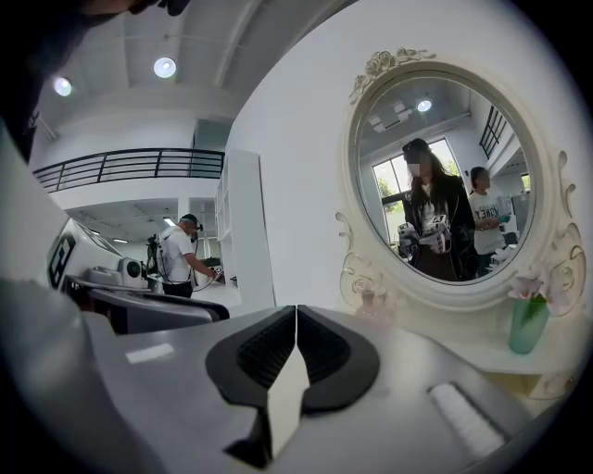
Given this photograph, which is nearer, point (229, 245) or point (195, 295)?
point (195, 295)

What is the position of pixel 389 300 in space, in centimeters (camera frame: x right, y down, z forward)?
(23.5, 16.5, 30.1)

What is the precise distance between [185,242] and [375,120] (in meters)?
1.574

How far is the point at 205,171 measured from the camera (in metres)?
2.886

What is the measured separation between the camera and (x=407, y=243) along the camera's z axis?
0.286m

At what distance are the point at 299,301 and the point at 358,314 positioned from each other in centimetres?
37.6

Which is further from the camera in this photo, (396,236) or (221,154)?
(221,154)

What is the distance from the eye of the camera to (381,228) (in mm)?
331

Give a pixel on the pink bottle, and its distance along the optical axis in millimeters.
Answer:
(372,305), 332 millimeters

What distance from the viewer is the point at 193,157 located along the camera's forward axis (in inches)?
109.55

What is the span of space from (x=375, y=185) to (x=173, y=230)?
1.632 m

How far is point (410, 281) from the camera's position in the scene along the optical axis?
0.840ft

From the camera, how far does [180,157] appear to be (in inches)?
102.96

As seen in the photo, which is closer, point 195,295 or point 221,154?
point 195,295

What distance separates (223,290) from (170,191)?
2616 millimetres

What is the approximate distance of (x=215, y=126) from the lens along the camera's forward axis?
322.6 centimetres

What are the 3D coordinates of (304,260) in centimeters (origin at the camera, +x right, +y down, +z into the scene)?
(3.2, 11.4, 63.2)

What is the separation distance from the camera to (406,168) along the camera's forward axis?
27.6 cm
